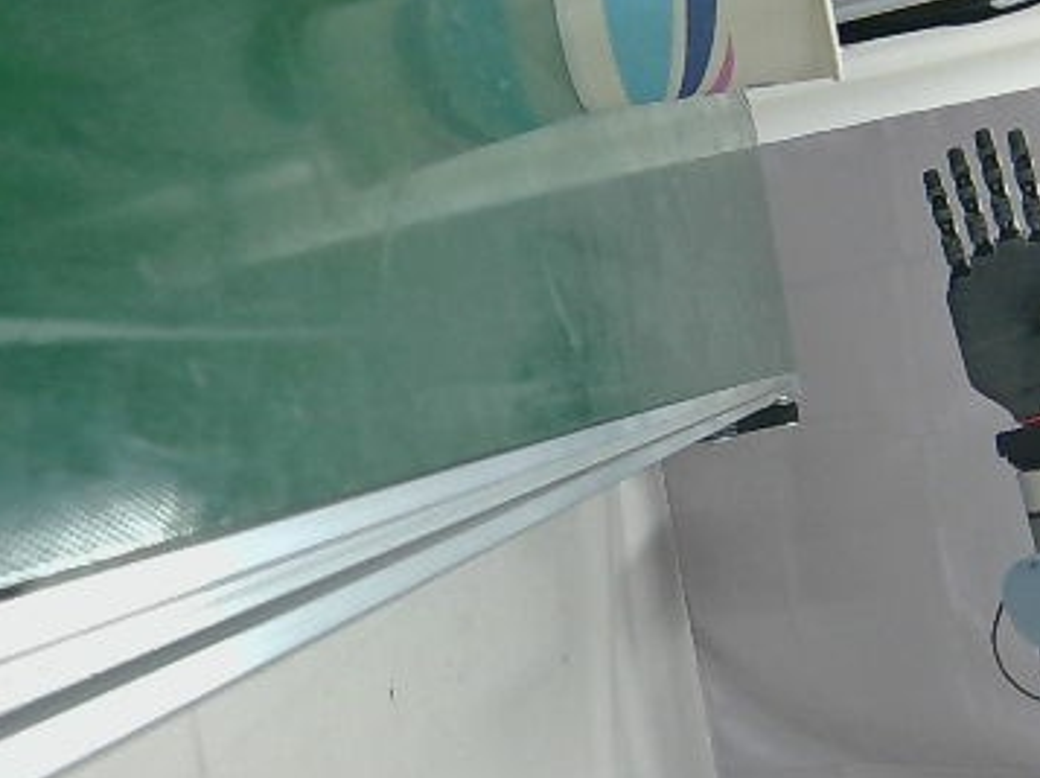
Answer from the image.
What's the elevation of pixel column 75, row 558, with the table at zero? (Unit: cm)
0.0 cm
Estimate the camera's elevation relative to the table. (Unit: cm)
8.3 cm
